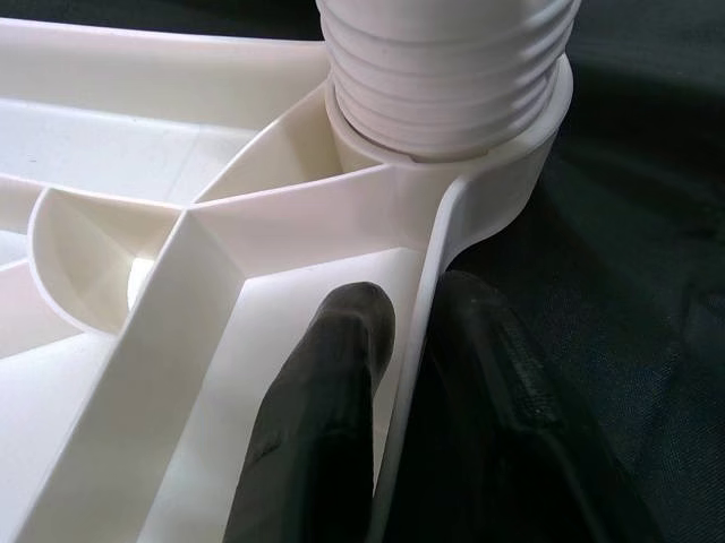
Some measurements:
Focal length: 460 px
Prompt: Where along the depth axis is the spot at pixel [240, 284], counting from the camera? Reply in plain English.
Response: I'd estimate 14.7 cm.

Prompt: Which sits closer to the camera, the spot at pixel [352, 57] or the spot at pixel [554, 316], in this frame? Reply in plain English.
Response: It looks like the spot at pixel [352, 57] is nearer.

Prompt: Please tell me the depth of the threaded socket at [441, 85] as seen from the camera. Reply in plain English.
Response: Somewhere near 8.5 cm.

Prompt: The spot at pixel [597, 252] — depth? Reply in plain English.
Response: Approximately 12.5 cm.

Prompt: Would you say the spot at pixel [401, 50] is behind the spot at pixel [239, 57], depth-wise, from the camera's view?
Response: No.

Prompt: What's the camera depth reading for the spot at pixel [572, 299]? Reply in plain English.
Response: Somewhere near 11.9 cm.

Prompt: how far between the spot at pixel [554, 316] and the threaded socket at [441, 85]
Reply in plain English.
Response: About 6.6 cm apart.

